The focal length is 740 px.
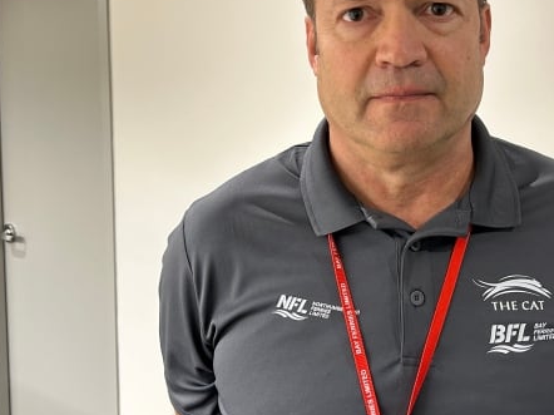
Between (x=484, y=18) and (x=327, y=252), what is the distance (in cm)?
42

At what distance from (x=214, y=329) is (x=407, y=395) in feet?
1.07

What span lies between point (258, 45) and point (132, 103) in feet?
2.18

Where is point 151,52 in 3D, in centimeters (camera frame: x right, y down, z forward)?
(-45, -56, 267)

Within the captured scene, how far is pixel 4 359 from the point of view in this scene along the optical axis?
3.71 meters

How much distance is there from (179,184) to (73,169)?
2.65ft

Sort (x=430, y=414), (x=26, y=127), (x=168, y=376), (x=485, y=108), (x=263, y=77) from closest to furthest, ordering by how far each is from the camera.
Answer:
(x=430, y=414) < (x=168, y=376) < (x=485, y=108) < (x=263, y=77) < (x=26, y=127)

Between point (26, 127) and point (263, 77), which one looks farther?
point (26, 127)

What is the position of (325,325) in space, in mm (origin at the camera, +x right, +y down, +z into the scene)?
(66, 160, 1025)

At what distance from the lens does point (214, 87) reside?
2481 millimetres

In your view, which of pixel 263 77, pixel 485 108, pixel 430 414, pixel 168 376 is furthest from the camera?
pixel 263 77

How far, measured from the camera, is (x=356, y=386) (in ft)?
3.26

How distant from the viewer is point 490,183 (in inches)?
42.0

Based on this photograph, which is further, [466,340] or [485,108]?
[485,108]

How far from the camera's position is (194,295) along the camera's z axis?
3.91 ft

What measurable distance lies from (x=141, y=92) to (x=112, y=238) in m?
0.59

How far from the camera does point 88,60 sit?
309 centimetres

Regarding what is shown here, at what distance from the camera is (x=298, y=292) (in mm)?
1057

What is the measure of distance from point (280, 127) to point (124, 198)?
0.83 m

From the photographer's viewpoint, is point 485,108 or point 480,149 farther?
point 485,108

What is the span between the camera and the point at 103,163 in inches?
116

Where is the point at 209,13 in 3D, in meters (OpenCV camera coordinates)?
(-0.22, -0.64, 2.45)

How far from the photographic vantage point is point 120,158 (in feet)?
9.35
